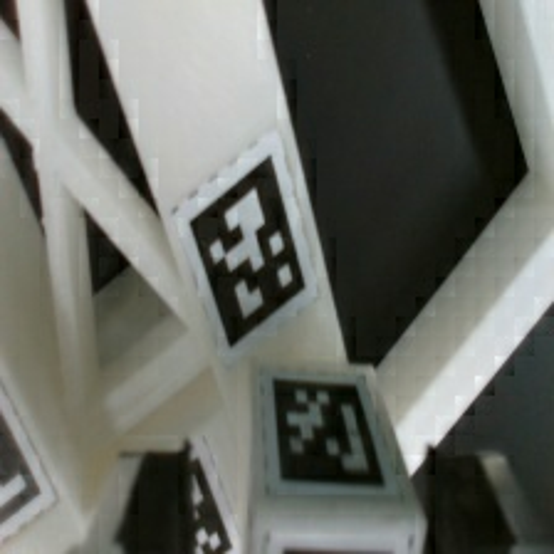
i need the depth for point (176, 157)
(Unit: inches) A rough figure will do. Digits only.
3
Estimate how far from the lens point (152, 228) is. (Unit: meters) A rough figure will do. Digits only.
0.10
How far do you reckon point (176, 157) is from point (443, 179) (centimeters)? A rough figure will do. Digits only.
16
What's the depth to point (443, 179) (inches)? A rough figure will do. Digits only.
8
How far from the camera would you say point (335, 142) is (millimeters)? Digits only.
188
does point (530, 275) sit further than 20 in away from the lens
No
